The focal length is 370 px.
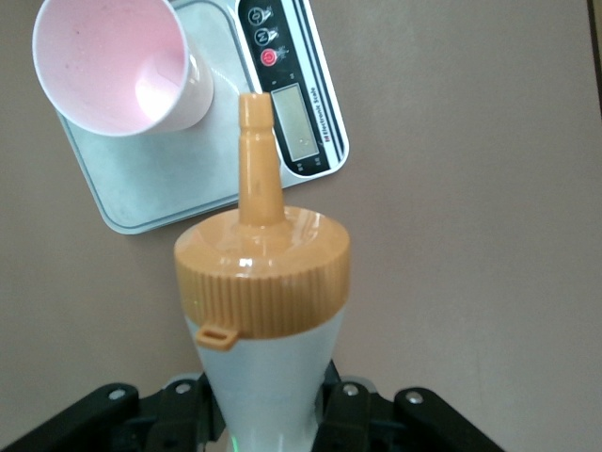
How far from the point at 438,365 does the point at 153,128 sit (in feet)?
1.020

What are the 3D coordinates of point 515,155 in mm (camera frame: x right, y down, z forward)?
(173, -58, 294)

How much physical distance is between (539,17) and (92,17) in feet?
0.999

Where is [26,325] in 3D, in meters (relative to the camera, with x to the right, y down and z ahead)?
(-0.265, 0.094, 0.346)

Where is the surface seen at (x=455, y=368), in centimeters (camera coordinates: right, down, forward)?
(14.2, 13.2, 33.8)

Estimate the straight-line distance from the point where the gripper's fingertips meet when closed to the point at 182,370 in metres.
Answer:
0.228

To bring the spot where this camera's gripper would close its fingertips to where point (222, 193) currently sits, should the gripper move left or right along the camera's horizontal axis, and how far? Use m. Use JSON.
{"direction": "left", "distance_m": 0.050}

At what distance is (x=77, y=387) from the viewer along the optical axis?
359 mm

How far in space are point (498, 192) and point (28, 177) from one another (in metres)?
0.402

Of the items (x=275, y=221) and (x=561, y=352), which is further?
(x=561, y=352)

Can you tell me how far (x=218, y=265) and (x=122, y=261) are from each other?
27.8cm

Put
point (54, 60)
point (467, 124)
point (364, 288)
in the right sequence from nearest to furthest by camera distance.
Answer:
point (54, 60) < point (467, 124) < point (364, 288)

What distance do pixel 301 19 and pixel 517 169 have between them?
8.20 inches

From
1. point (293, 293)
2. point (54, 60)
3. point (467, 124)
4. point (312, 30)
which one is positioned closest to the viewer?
point (293, 293)

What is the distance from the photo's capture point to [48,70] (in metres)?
0.182

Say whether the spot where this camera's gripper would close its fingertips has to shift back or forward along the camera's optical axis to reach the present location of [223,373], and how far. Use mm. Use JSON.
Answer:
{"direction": "back", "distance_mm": 61}

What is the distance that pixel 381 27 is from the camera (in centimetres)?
27.8

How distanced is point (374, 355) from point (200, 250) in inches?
11.12

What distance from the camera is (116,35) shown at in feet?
0.698

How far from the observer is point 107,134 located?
18.0 centimetres

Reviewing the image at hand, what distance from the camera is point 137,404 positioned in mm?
110

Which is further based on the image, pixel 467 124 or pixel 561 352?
pixel 561 352

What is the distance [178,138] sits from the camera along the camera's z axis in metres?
0.266

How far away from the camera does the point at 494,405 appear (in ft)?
1.131

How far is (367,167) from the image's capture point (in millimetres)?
301

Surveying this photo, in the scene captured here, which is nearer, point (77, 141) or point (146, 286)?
point (77, 141)

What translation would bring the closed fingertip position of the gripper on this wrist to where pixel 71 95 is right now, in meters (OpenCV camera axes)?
(-0.113, -0.130, 0.028)
